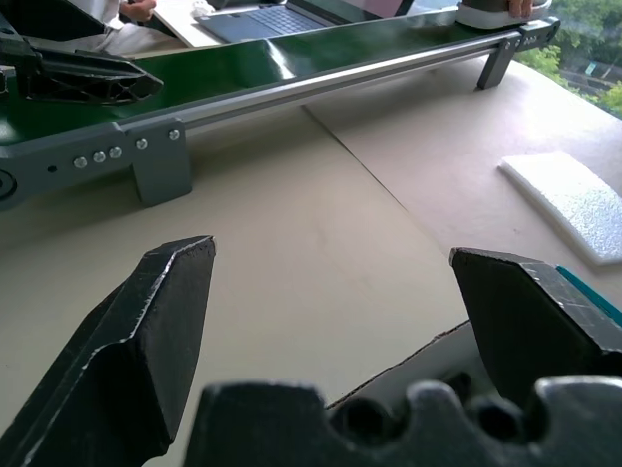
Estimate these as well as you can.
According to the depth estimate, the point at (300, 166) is 37.3 centimetres from the camera.
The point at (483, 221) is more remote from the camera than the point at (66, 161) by 12.2 centimetres.
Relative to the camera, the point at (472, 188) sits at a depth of 38.4 centimetres.
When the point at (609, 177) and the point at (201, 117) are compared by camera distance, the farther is the point at (609, 177).
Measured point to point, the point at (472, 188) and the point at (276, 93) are 20.8 centimetres apart.
